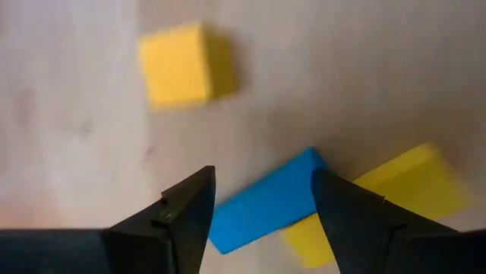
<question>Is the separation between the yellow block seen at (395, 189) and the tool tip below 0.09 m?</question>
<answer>yep</answer>
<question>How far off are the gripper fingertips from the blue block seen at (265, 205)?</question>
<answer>approximately 0.014 m</answer>
